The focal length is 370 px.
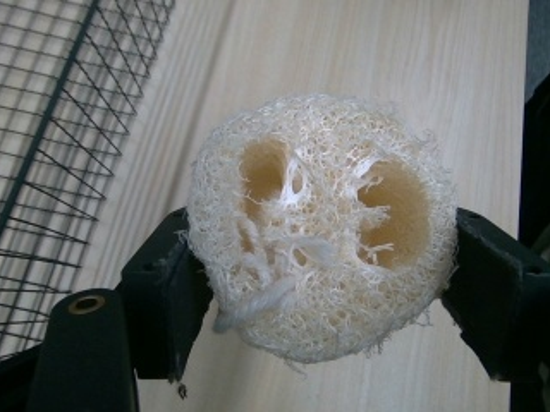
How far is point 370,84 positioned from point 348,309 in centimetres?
20.0

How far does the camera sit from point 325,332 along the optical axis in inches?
2.94

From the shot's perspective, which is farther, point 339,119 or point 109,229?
point 109,229

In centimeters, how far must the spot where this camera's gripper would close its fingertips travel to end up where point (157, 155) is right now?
14.1

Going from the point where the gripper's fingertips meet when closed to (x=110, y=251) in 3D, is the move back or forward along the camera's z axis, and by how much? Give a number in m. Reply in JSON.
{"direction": "forward", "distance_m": 0.093}

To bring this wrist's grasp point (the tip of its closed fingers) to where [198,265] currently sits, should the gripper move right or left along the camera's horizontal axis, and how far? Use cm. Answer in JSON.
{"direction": "left", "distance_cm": 3.1}

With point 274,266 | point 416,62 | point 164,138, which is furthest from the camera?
point 416,62

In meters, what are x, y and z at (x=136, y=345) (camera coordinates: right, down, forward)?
(-0.026, 0.026, 0.071)

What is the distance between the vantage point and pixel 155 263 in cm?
7.2

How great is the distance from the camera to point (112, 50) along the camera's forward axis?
0.234 meters

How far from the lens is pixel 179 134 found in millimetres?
224

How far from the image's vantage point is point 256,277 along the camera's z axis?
7.7 centimetres

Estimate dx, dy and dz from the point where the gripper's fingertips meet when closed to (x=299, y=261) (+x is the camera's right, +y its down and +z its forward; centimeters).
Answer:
(-0.9, 0.4, -3.6)

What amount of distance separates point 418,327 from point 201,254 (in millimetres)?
170

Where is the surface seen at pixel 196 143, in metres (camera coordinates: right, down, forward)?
(-0.046, -0.037, 0.224)

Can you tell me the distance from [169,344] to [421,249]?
0.182 feet

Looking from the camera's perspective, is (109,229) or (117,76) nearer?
(109,229)

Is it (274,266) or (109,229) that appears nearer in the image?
(274,266)

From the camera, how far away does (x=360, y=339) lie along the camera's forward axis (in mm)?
75

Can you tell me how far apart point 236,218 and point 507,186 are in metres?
0.217

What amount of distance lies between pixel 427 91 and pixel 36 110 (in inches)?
9.51

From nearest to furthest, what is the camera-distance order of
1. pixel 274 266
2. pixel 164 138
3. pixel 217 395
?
pixel 274 266 → pixel 217 395 → pixel 164 138

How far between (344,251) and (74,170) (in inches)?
7.49

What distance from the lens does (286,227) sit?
0.079 metres

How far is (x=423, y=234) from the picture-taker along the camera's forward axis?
0.081 meters

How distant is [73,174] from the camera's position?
20.5 centimetres

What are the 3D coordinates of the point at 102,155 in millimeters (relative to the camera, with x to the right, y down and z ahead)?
(-99, -29, 219)
